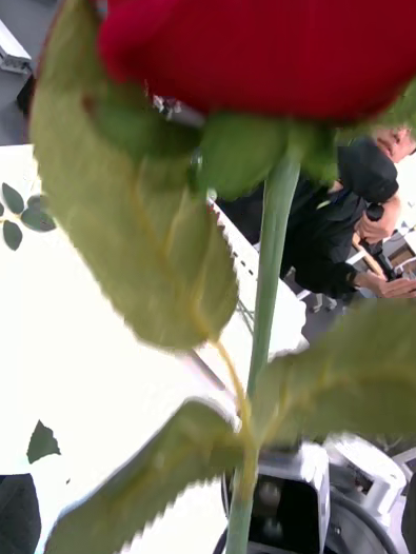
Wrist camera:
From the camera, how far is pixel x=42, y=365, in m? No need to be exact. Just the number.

0.48

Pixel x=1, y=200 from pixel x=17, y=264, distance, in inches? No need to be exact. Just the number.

4

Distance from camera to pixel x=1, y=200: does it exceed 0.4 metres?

yes

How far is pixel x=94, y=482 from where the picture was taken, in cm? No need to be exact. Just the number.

44

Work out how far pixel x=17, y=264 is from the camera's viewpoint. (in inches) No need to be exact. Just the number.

21

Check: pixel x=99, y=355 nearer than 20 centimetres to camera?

no

